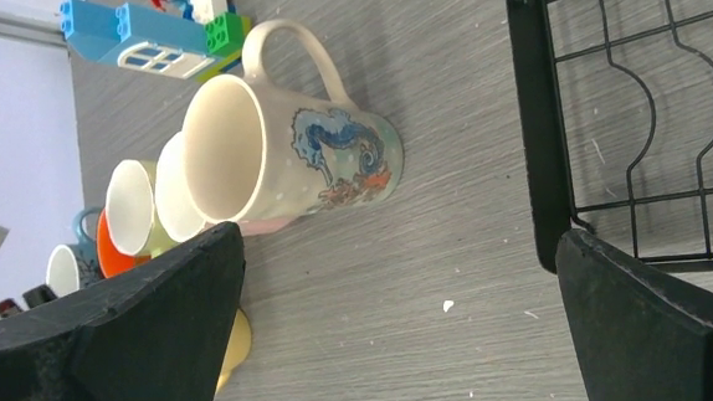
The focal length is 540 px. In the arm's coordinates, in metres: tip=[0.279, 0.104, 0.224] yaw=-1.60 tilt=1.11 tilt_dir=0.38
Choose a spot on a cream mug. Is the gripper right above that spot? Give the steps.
Cream mug: pixel (290, 155)
Spot straight below the gripper: (627, 230)
Gap right in the image ≈ -0.155 m
Gap up in the image ≈ 0.045 m
Image right, in the arm's axes = (cos(yaw), sin(yaw)) = (cos(-1.60), sin(-1.60)) = (-0.029, -1.000)
Image up, in the arm's axes = (-sin(yaw), cos(yaw)) = (1.000, -0.029)
Move = gap right × image right + gap up × image up = -0.155 × (-0.029, -1.000) + 0.045 × (1.000, -0.029) = (0.049, 0.154) m
Target = tip + move = (0.279, 0.104) + (0.049, 0.154) = (0.328, 0.258) m
Distance to move = √(0.049² + 0.154²) = 0.162 m
Lined up (within 0.02 m)? 0.162 ≥ 0.02, so no
